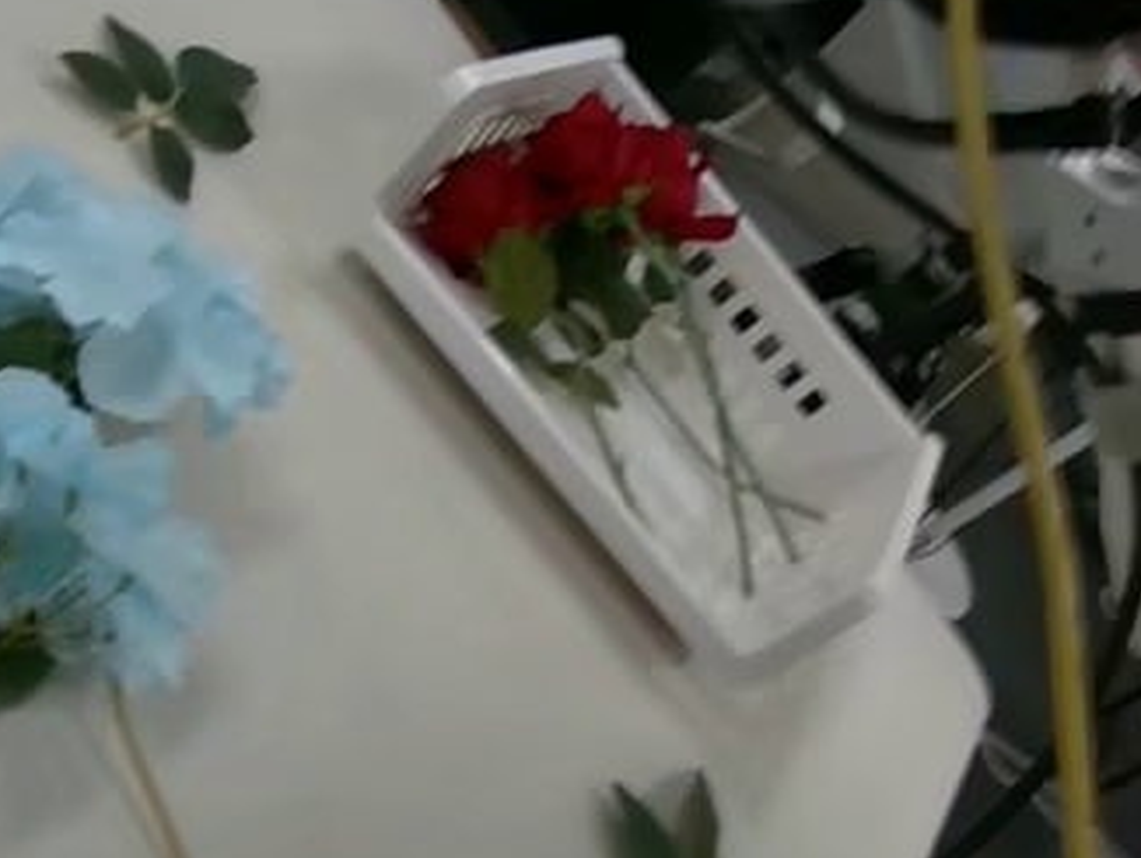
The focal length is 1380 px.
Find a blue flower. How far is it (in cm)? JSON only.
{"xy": [138, 302], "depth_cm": 46.1}
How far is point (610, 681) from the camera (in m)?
0.730
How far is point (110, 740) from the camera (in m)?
0.490
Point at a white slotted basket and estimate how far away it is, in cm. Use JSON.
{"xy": [789, 386], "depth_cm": 95.8}
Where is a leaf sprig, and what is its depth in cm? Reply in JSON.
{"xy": [208, 99], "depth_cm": 75.0}
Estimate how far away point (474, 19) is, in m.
1.075
